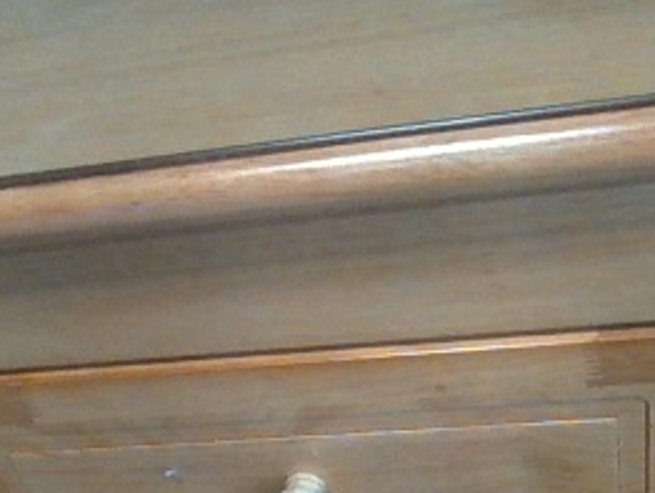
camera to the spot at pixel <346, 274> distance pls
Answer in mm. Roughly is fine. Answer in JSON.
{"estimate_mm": 369}
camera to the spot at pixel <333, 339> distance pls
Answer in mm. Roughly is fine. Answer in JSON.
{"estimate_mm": 388}
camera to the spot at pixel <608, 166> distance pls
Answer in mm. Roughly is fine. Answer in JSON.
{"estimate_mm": 318}
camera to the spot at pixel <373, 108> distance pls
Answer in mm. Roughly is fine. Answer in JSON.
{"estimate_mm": 348}
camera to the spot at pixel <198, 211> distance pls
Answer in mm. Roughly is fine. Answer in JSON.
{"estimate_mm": 346}
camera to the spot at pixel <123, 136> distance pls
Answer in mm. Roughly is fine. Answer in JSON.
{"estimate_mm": 371}
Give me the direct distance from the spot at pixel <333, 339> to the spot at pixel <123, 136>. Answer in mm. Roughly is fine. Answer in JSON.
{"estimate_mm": 110}
